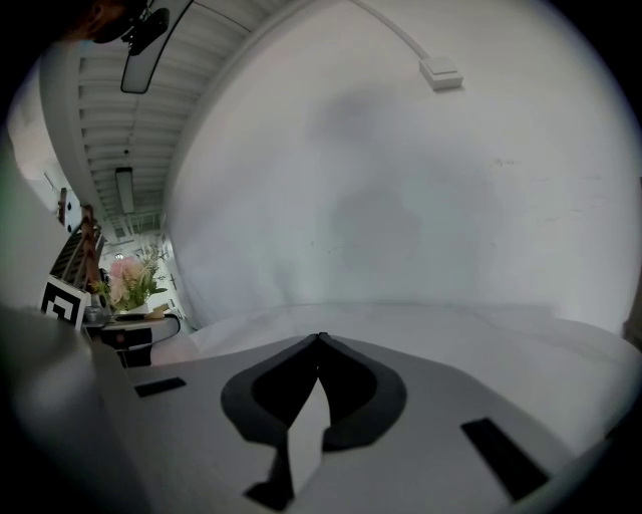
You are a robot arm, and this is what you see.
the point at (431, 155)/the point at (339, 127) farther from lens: The point at (339, 127).
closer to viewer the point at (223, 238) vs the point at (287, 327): The point at (287, 327).
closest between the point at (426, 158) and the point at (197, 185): The point at (426, 158).
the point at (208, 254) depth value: 95 cm.
